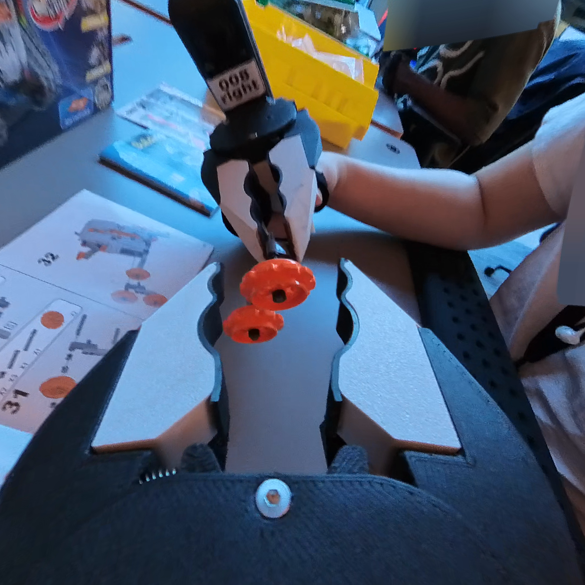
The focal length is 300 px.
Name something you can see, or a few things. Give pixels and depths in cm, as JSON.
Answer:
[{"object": "tabletop", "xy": [42, 173], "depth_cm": 25.6}]

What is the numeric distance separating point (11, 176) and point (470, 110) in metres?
1.072

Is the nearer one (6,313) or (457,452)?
(457,452)

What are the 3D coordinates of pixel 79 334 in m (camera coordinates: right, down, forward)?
(-0.136, 0.027, 0.186)

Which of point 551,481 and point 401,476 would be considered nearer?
point 401,476

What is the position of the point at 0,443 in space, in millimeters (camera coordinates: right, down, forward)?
(-142, 73, 141)

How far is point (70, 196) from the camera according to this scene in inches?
9.90

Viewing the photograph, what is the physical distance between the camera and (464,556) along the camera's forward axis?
1.77 inches

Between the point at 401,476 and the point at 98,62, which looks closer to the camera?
the point at 401,476

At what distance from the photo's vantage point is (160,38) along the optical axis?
536 mm

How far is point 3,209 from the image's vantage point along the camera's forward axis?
0.723 ft

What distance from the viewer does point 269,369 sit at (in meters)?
0.228

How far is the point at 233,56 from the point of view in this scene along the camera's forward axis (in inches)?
8.17

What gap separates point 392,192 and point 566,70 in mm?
1010

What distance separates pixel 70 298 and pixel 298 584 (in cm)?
22.1

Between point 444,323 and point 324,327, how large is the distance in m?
0.133

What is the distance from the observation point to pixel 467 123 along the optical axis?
2.936 ft

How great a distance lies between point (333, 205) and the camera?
1.182 feet
